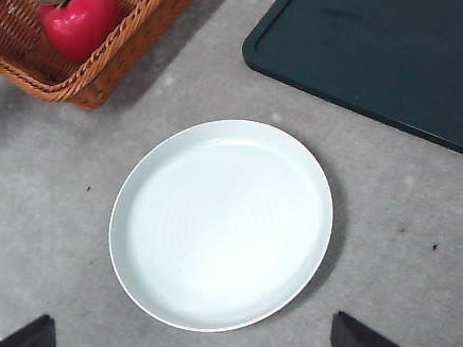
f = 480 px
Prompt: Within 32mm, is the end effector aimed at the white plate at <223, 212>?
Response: No.

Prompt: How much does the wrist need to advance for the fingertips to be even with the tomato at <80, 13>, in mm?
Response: 415mm.

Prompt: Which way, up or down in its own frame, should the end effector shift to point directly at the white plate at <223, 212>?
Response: Down.

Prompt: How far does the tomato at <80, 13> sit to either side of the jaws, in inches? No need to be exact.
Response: 4in left.

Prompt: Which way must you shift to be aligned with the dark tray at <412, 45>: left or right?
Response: Right.

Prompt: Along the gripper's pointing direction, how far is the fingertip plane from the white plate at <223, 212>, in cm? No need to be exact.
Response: 27cm.

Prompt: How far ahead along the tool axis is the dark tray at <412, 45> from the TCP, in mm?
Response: 333mm.

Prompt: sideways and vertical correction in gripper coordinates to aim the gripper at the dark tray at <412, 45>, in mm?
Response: 188mm right, 58mm up.

